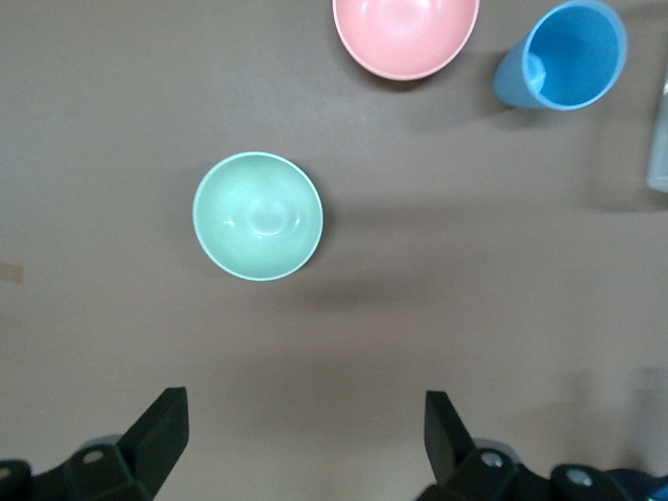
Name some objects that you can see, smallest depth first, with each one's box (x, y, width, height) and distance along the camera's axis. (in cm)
- blue cup: [494, 0, 133, 111], 37.6 cm
- pink bowl: [333, 0, 147, 80], 41.7 cm
- mint green bowl: [193, 152, 131, 129], 46.1 cm

